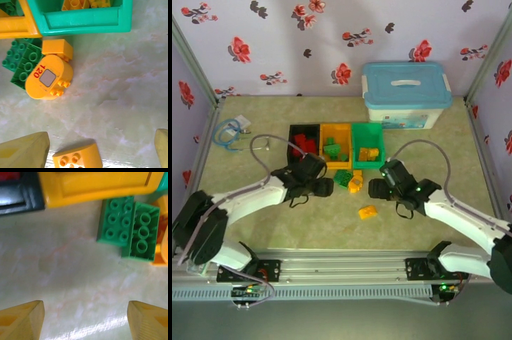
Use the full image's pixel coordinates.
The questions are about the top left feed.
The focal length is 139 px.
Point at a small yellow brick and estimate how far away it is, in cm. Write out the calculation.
Position in the image: (57, 47)
Opposite edges: (42, 43), (72, 52)
Size in pixels = sqrt((72 - 42)**2 + (52 - 43)**2) = 31 px
Real size ~ 4.2 cm
Distance = focal length * real size / size in pixels = 139 * 4.2 / 31 = 18.8 cm
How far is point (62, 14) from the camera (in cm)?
16.8
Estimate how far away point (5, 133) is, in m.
0.215
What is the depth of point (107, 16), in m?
0.162
